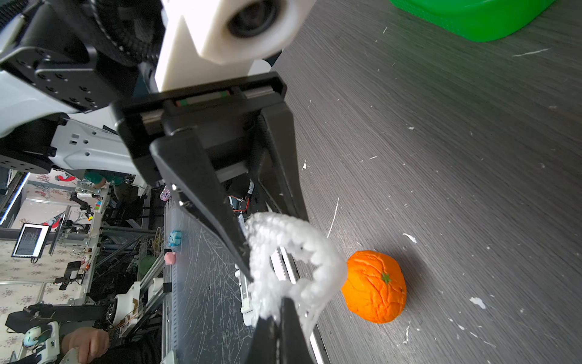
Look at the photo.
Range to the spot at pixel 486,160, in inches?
Maybe 8.3 inches.
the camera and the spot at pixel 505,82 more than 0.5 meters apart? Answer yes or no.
no
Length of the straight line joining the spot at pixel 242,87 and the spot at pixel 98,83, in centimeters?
Roughly 11.9 centimeters.
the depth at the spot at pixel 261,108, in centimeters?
Somewhere near 12.3 centimeters.
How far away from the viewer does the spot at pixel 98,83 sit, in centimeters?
Around 15.6 centimeters.
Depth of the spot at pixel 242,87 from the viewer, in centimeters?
Its depth is about 12.8 centimeters.
